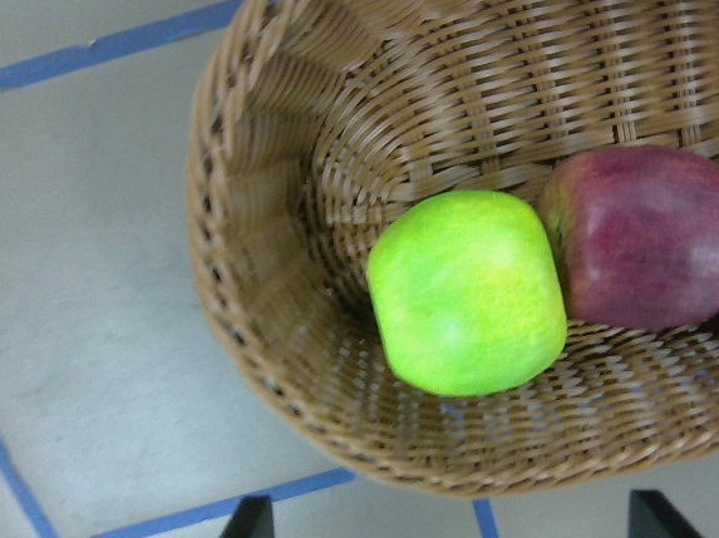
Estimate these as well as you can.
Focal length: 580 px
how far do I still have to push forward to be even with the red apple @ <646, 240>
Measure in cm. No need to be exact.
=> 6 cm ahead.
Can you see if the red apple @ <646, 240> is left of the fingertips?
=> nope
